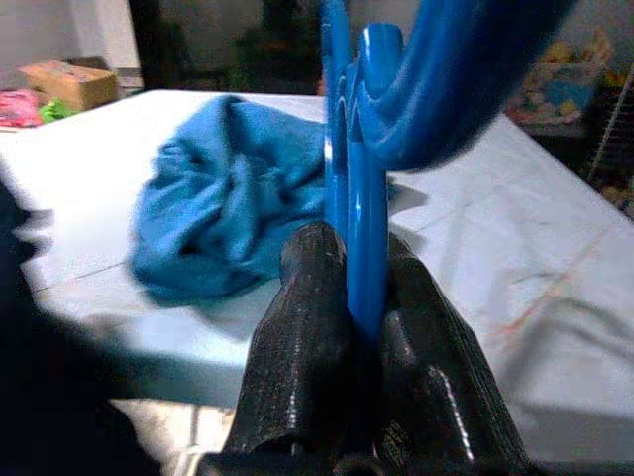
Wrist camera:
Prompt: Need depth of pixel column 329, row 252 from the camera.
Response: About 0.072 m.

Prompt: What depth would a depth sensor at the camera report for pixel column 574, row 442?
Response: About 0.185 m.

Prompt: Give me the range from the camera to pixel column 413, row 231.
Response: About 0.330 m.

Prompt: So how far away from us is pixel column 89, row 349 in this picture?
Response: About 0.206 m.

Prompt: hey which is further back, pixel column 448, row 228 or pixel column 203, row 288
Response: Pixel column 448, row 228.

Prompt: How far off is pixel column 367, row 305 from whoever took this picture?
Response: About 0.063 m.

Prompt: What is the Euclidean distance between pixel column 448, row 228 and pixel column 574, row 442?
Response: About 0.185 m.

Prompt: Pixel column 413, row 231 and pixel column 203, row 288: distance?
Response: About 0.178 m.

